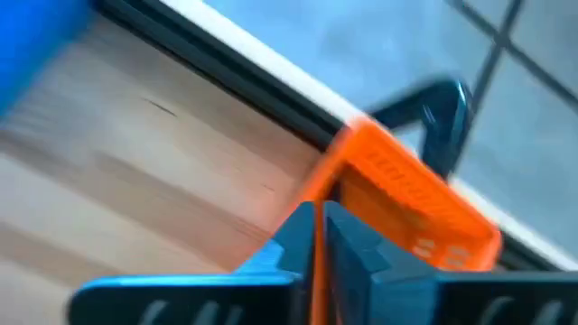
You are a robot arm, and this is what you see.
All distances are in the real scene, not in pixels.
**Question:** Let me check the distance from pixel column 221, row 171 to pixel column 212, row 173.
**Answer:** about 0.6 centimetres

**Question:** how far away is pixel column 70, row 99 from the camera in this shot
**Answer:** about 16.8 centimetres

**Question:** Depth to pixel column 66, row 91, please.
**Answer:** about 16.7 centimetres

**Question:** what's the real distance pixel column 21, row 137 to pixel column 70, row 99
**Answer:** about 3.2 centimetres

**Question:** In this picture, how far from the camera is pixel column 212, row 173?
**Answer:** about 18.5 centimetres

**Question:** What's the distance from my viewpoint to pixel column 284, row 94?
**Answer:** about 19.7 centimetres

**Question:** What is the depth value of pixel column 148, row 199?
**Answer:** about 17.3 centimetres

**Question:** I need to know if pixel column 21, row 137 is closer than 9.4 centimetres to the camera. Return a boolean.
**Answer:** false

